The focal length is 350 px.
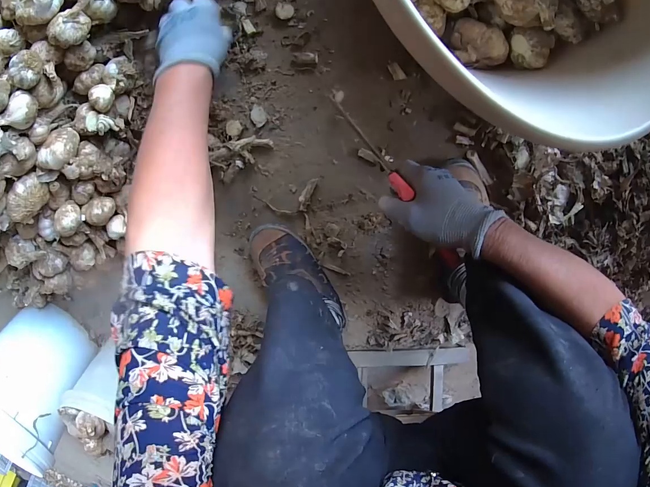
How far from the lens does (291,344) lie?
1.050 ft

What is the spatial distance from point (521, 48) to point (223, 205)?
17.87 inches

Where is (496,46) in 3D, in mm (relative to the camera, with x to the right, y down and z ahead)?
(174, -197, 271)

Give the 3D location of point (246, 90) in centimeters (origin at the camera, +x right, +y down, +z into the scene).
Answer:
(-9.7, -20.6, 42.0)

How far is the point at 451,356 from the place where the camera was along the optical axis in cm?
61.8

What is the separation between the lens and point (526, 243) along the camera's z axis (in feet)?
0.916

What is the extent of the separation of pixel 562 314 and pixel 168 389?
1.051ft

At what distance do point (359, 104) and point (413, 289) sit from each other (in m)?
0.312

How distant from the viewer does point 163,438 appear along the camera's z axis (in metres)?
0.156

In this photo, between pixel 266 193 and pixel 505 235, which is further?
pixel 266 193

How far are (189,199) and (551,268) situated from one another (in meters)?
0.317

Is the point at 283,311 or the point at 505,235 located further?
the point at 283,311

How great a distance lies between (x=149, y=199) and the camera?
240mm

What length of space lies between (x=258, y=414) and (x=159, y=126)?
246 millimetres

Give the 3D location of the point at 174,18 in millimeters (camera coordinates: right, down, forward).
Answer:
(-148, -246, 285)

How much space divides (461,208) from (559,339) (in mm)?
148

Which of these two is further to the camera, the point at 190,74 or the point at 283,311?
the point at 283,311

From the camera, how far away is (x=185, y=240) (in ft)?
0.802

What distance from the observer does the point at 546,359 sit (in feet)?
0.687

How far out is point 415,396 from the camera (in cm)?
72.5

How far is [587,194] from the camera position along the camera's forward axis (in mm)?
441
